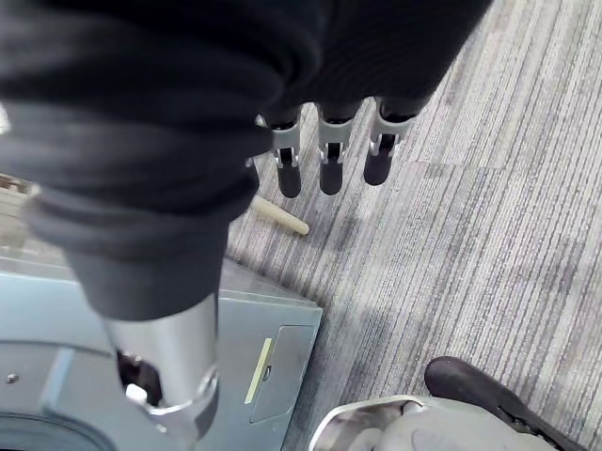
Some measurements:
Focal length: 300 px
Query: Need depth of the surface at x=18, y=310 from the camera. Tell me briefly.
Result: From the viewpoint of this photo, the surface at x=18, y=310 is 21.3 cm away.
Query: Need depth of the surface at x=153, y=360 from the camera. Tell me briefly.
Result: From the viewpoint of this photo, the surface at x=153, y=360 is 6.8 cm away.
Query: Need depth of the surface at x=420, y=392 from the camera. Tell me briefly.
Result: From the viewpoint of this photo, the surface at x=420, y=392 is 42.1 cm away.
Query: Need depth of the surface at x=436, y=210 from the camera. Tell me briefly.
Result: From the viewpoint of this photo, the surface at x=436, y=210 is 47.1 cm away.
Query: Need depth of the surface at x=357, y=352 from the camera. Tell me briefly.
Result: From the viewpoint of this photo, the surface at x=357, y=352 is 48.0 cm away.
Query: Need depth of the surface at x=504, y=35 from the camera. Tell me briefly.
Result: From the viewpoint of this photo, the surface at x=504, y=35 is 48.1 cm away.
